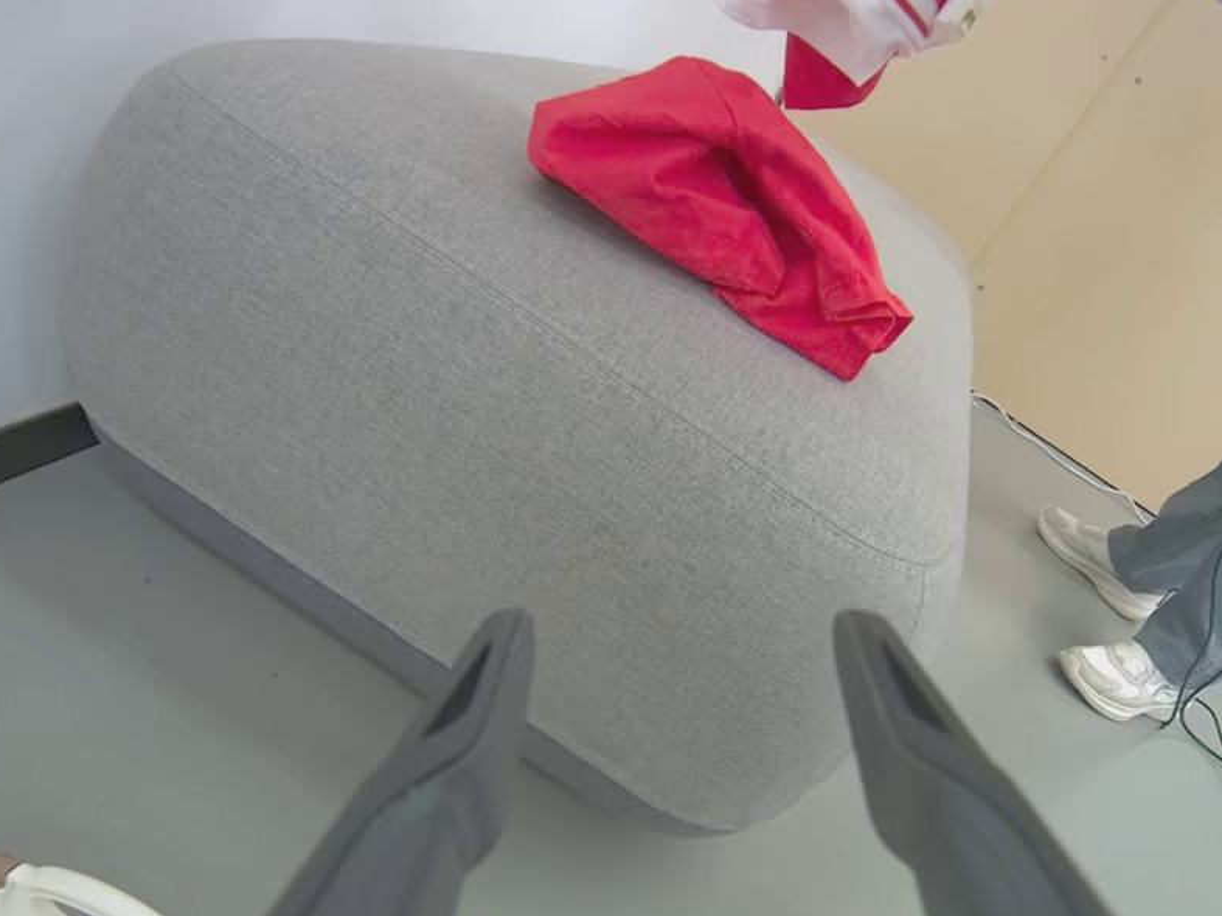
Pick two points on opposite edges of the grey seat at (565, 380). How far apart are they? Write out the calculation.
Real size ≈ 50.3 cm
Opposite edges: (131, 93), (943, 630)
Size in the image = √((943 − 131)² + (630 − 93)²) = 974 px
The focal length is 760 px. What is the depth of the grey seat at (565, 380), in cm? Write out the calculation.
Distance = focal length × real size / size in the image = 760 × 50.3 / 974 = 39.2 cm
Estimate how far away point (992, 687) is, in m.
0.918
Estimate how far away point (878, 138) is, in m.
1.486
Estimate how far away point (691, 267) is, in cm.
39.3
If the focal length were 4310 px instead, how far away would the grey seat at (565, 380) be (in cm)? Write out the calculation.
Distance = focal length × real size / size in the image = 4310 × 50.3 / 974 = 222.6 cm
